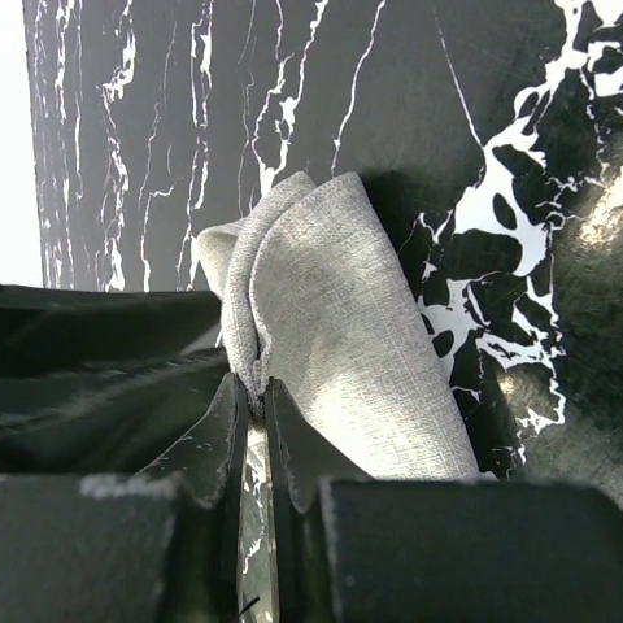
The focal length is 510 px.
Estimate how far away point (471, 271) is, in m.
0.141
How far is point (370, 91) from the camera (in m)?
0.157
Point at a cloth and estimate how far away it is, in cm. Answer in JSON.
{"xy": [319, 314], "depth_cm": 15.7}
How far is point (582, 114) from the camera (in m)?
0.110
